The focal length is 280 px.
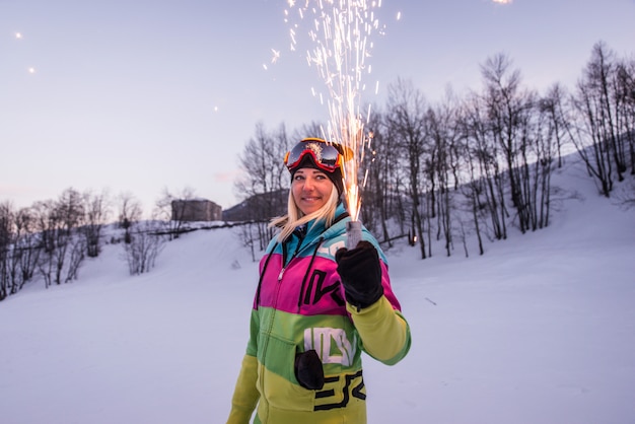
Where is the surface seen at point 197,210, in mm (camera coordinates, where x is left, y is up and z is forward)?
(25588, 324, 60188)

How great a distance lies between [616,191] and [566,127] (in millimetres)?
8489

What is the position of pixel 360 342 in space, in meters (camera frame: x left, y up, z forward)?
(-0.25, -0.77, 1.66)

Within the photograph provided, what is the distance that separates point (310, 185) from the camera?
2.11 metres

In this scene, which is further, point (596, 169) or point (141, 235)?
point (141, 235)

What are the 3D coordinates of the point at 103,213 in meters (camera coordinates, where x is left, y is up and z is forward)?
(37.17, -0.26, 49.22)

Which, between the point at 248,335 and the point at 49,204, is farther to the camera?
the point at 49,204

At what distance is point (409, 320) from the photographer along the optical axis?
33.1 ft

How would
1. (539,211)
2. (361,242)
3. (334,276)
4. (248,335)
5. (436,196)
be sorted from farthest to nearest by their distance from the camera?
(436,196) > (539,211) > (248,335) > (334,276) > (361,242)

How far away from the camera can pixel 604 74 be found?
27.2 meters

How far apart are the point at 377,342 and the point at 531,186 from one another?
3962cm

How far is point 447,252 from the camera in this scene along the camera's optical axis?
2688 cm

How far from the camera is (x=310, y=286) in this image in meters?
1.68

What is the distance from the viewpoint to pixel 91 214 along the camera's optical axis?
47281mm

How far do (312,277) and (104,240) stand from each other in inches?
2209

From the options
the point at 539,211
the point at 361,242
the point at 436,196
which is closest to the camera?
the point at 361,242

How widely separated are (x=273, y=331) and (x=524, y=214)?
33675mm

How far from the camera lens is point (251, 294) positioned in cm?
1819

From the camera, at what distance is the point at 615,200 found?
24.8 meters

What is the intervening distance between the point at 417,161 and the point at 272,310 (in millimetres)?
26966

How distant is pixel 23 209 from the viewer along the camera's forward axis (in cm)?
4416

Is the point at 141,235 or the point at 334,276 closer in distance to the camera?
the point at 334,276

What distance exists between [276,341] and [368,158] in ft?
91.5
